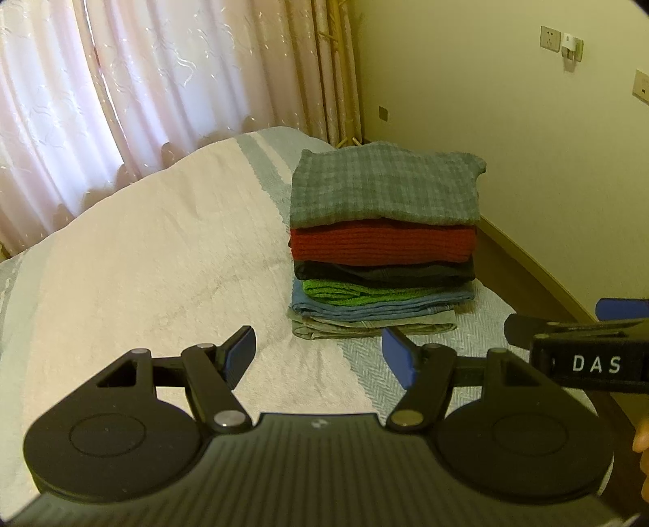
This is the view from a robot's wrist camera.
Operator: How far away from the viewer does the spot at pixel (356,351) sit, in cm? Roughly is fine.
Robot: around 49 cm
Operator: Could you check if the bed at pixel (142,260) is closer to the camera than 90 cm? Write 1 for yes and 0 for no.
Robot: 1
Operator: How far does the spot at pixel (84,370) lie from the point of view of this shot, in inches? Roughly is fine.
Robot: around 19 in
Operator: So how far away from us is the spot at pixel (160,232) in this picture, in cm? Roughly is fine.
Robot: around 74 cm
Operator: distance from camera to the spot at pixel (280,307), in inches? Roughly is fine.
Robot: around 22 in
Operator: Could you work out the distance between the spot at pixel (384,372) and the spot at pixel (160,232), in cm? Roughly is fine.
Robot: around 66 cm
